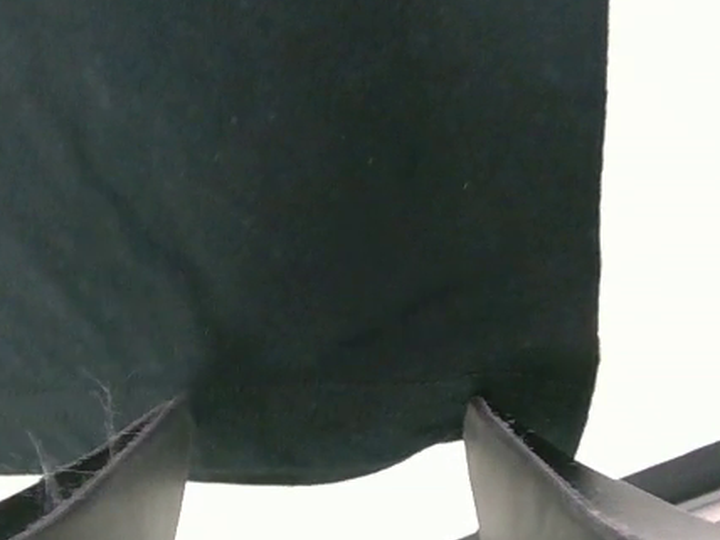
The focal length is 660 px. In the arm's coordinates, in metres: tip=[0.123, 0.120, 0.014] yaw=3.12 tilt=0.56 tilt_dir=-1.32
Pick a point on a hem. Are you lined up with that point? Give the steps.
Hem: pixel (305, 436)
Going straight down, the gripper lands at: (329, 410)
Error right in the picture ≈ -0.006 m
Error up in the picture ≈ -0.007 m
Picture right, in the arm's axes = (cos(yaw), sin(yaw)) = (cos(3.12), sin(3.12)) = (-1.000, 0.022)
Picture up, in the arm's axes = (-sin(yaw), cos(yaw)) = (-0.022, -1.000)
Move = error right × picture right + error up × picture up = -0.006 × (-1.000, 0.022) + (-0.007) × (-0.022, -1.000) = (0.006, 0.007) m
New position = tip + move = (0.123, 0.120) + (0.006, 0.007) = (0.129, 0.127) m
Distance to move = √(0.006² + 0.007²) = 0.009 m
Lined up (within 0.02 m)? 0.009 < 0.02, so yes
